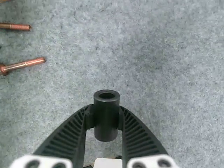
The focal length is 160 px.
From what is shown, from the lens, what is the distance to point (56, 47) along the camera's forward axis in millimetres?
267

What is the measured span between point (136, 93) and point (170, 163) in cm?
19.1

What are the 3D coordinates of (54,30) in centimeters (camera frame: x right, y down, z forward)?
(-10.3, -9.2, 26.9)

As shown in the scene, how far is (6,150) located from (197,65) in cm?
34.5

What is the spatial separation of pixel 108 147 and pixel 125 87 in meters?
0.10

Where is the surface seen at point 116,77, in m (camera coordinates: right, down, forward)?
(0.002, -0.012, 0.264)

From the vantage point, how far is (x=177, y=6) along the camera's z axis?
273 millimetres

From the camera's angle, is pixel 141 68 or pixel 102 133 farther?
pixel 141 68

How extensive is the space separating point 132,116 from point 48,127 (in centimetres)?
19.4

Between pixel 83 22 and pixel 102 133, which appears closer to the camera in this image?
pixel 102 133

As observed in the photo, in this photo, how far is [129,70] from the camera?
26.5 cm

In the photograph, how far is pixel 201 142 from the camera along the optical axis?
10.17 inches

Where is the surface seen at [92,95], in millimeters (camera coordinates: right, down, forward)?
(-37, 18, 262)

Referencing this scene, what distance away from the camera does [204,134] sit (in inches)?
10.21

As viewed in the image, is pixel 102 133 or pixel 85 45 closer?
pixel 102 133

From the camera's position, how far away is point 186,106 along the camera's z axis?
10.33 inches

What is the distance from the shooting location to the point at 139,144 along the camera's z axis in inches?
3.50

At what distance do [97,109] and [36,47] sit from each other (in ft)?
0.68

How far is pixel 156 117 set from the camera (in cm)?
26.0

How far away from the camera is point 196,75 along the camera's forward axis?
0.873ft

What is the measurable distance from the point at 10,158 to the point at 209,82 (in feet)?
1.16
